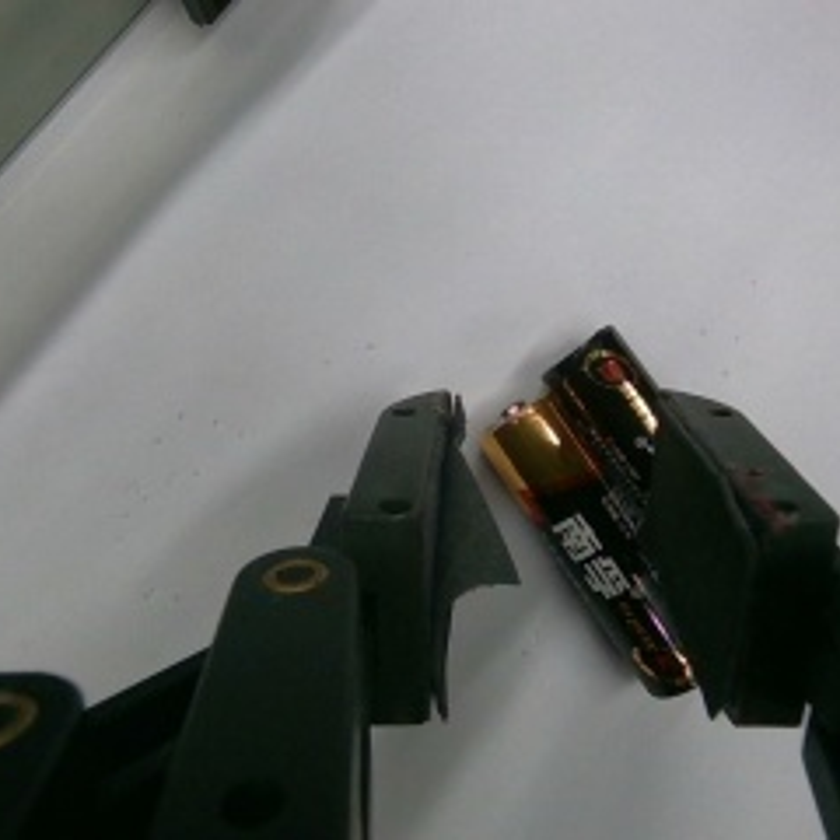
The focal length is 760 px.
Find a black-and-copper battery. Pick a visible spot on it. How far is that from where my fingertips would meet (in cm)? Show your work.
Where the fingertips would meet: at (544, 471), depth: about 11.4 cm
Black-and-copper battery: at (537, 456), depth: about 11.4 cm
Forward = object depth - fingertip depth = 11.4 - 11.4 = 0.0 cm
Right of the fingertips: about -0.1 cm
Down from the fingertips: about -0.2 cm
Distance = sqrt(forward^2 + right^2 + down^2) = sqrt(0.0^2 + (-0.1)^2 + (-0.2)^2) = 0.2 cm
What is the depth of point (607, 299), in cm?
13.0
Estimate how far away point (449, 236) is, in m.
0.13
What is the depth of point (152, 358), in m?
0.12
